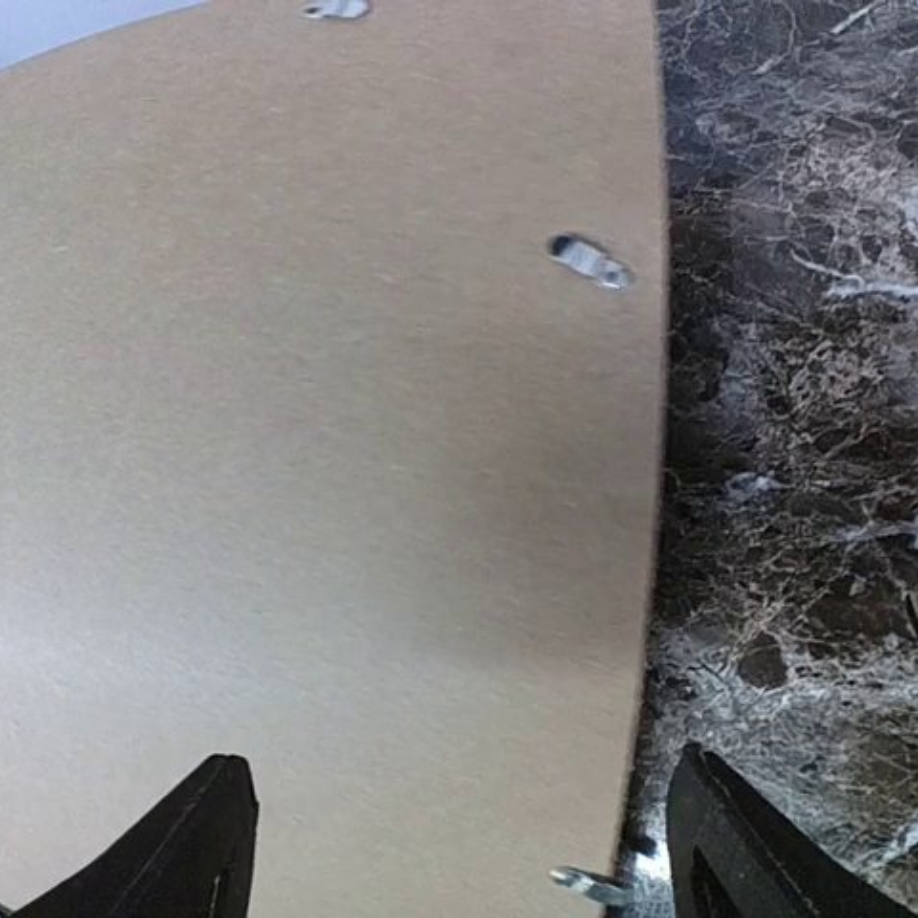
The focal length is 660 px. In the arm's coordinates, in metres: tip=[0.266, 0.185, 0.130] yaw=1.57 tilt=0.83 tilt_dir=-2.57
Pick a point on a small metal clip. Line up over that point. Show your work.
Small metal clip: at (576, 253)
Going straight down, the gripper lands at: (615, 714)
Error right in the image ≈ 0.005 m (as if seen from straight overhead; perspective puts the point's pixel left of the landing spot)
Error up in the image ≈ 0.116 m
Image right, in the arm's axes = (cos(yaw), sin(yaw)) = (cos(1.57), sin(1.57)) = (0.001, 1.000)
Image up, in the arm's axes = (-sin(yaw), cos(yaw)) = (-1.000, 0.001)
Move = error right × image right + error up × image up = 0.005 × (0.001, 1.000) + 0.116 × (-1.000, 0.001) = (-0.116, 0.005) m
New position = tip + move = (0.266, 0.185) + (-0.116, 0.005) = (0.150, 0.190) m
Length of the move = √((-0.116)² + 0.005²) = 0.116 m
Lined up to begin with (within 0.02 m)? 0.116 ≥ 0.02, so no
